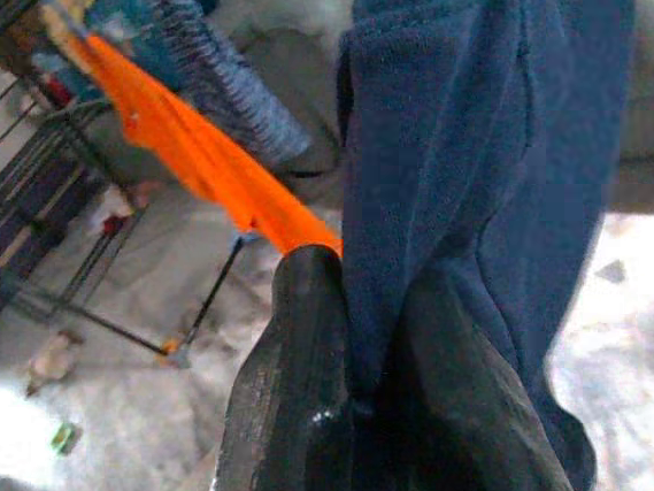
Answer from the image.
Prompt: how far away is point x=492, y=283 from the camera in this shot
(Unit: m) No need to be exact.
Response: 0.09 m.

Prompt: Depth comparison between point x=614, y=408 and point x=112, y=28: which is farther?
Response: Point x=112, y=28.

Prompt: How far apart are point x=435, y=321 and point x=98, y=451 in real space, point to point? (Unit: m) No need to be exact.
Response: 1.35 m.

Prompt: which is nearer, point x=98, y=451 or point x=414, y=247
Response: Point x=414, y=247.

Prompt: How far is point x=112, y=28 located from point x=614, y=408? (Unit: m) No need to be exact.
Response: 1.33 m.

